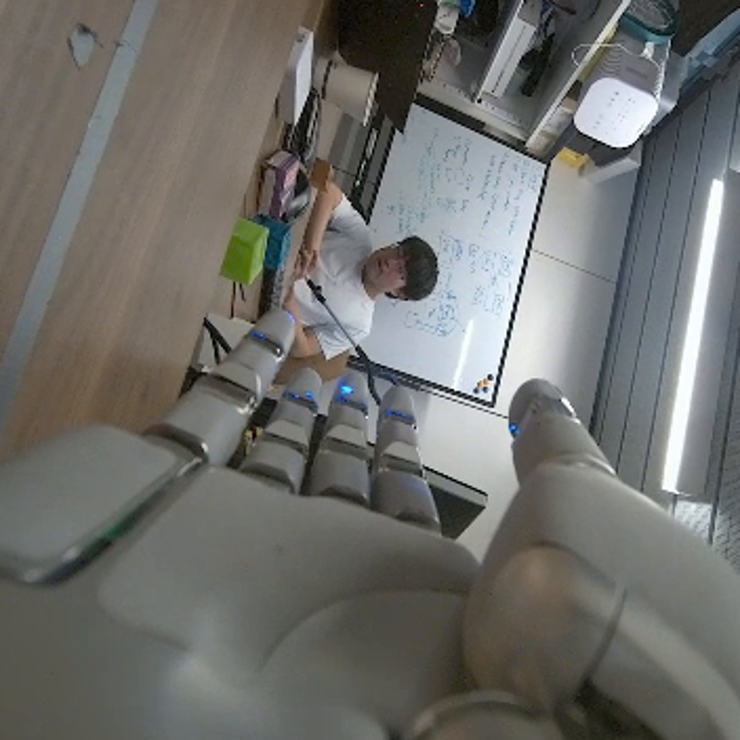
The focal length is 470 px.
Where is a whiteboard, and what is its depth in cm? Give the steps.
Position in the image: (463, 186)
Edges: (416, 379), (472, 131)
Size in pixels = √((472 − 416)² + (379 − 131)²) = 254 px
True size ≈ 117.2 cm
Distance = focal length × true size / size in pixels = 470 × 117.2 / 254 = 216.9 cm
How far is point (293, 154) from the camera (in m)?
0.759
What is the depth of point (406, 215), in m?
2.150
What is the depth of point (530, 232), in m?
2.306
